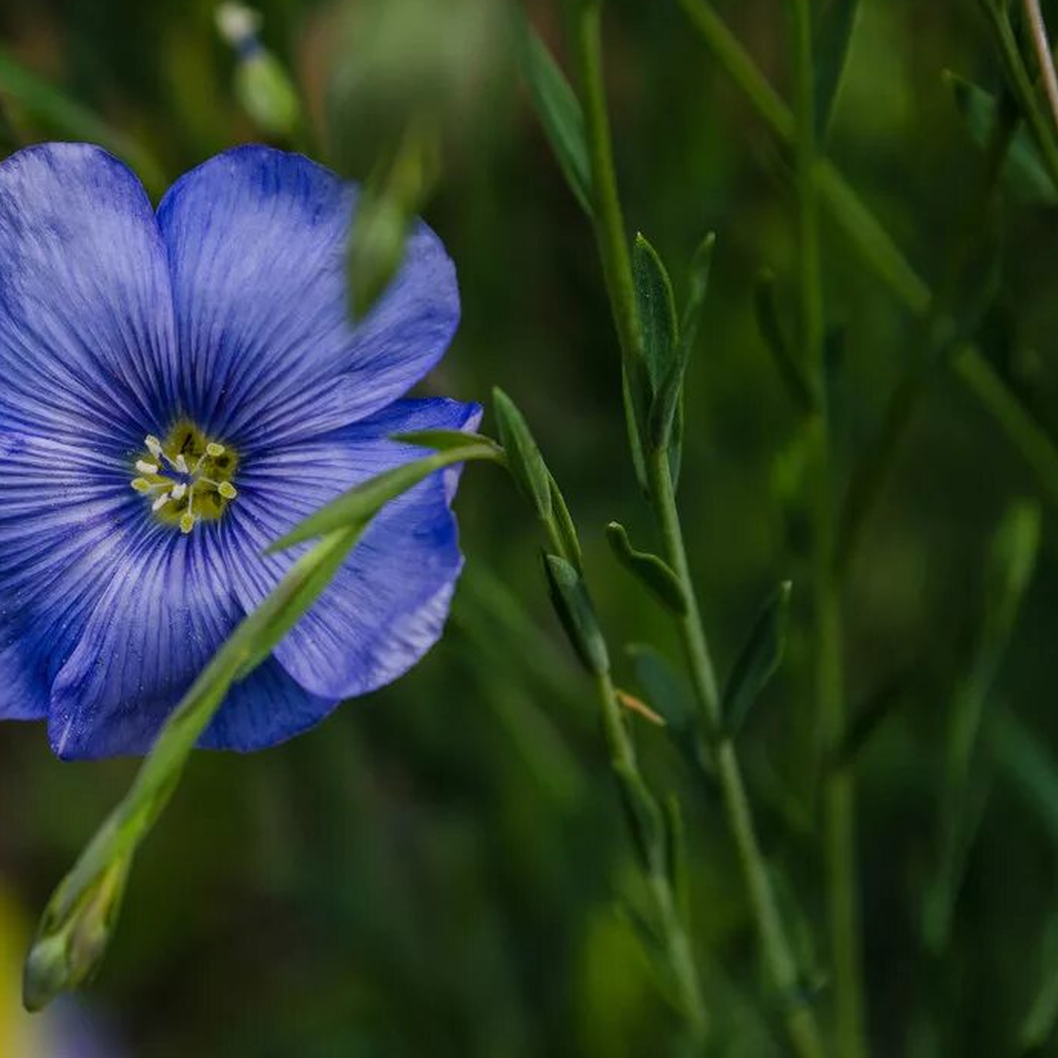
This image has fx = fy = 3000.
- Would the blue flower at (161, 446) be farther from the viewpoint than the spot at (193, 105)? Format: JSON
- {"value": false}
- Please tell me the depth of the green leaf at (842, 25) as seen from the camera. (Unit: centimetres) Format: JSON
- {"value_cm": 17.4}
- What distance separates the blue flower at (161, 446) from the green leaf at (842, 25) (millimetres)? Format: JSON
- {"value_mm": 47}
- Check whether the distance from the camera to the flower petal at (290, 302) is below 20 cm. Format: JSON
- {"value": true}
